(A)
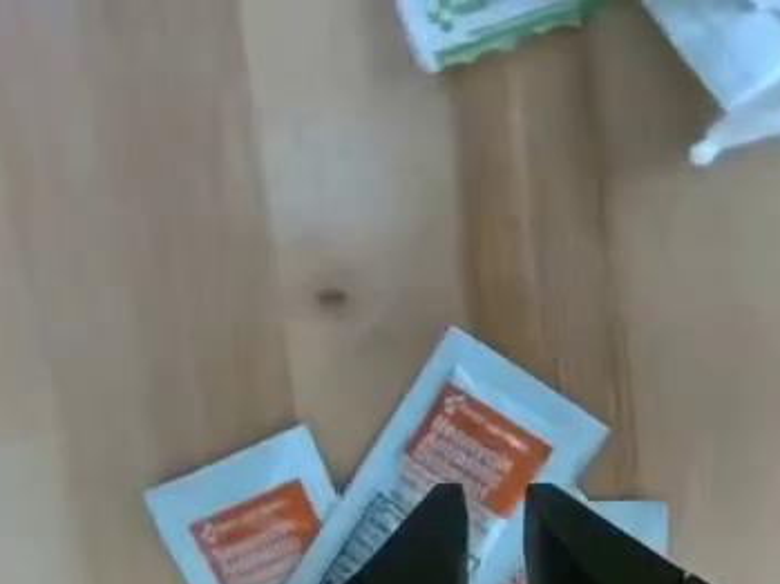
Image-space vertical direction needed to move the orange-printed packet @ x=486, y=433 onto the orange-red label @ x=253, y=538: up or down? down
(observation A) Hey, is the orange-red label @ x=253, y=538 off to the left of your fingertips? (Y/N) Y
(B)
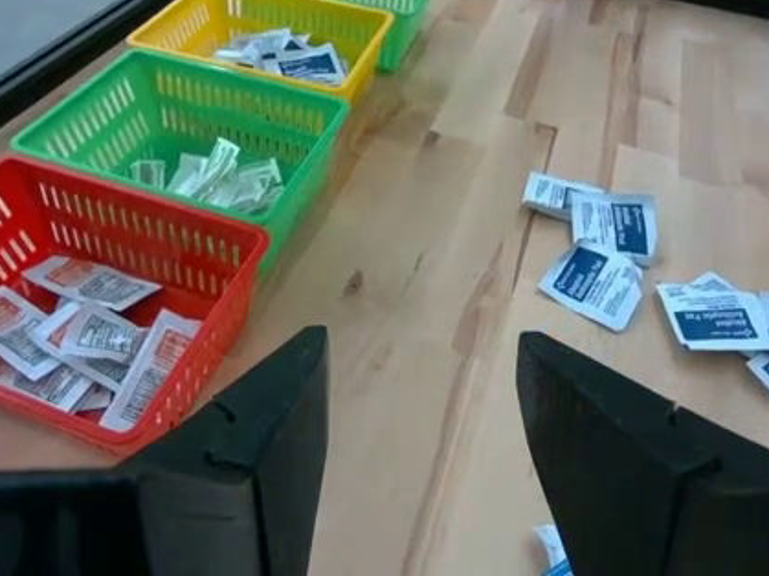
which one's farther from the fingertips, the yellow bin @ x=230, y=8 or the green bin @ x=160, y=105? the yellow bin
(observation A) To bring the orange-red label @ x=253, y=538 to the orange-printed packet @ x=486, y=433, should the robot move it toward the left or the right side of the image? right
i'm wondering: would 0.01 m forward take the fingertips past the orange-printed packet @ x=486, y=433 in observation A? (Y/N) N
